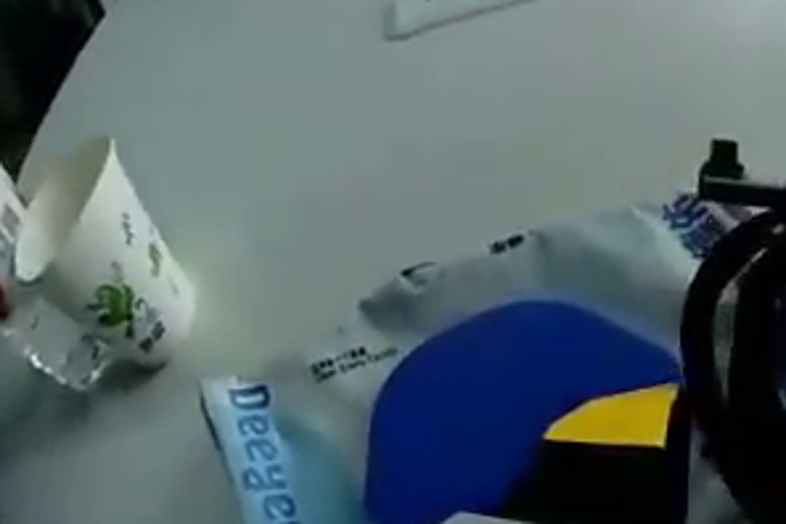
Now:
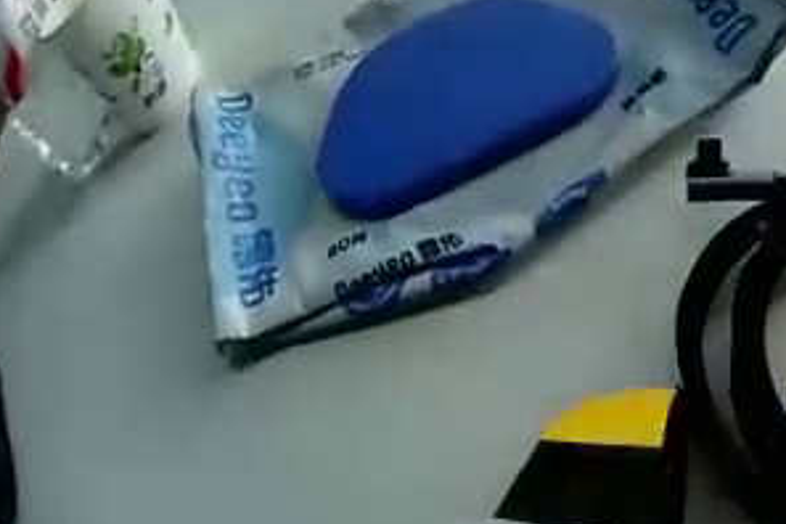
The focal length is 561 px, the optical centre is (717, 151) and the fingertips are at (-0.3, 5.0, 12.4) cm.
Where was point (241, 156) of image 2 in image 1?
[273, 468]
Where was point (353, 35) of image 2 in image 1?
[374, 328]
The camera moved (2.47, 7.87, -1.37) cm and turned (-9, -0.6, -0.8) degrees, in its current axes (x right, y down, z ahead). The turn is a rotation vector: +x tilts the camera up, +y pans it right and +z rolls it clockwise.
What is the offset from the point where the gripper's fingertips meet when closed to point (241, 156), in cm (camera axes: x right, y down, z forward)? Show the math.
In image 1: (273, 468)
Lens distortion: too large to triangulate
Estimated depth ≈ 14.4 cm
Right of the camera ≈ -16.8 cm
Down from the camera ≈ 0.2 cm
From the fingertips = (right, down, depth) - fingertips = (-16.8, 0.2, 14.4) - (-0.3, 5.0, 12.4) = (-16.5, -4.8, 2.0) cm
Between the fingers? no
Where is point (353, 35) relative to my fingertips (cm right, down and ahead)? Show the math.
In image 1: (374, 328)
Lens distortion: too large to triangulate
Estimated depth ≈ 18.4 cm
Right of the camera ≈ -14.4 cm
Down from the camera ≈ -4.6 cm
From the fingertips = (right, down, depth) - fingertips = (-14.4, -4.6, 18.4) - (-0.3, 5.0, 12.4) = (-14.1, -9.6, 6.0) cm
Between the fingers? no
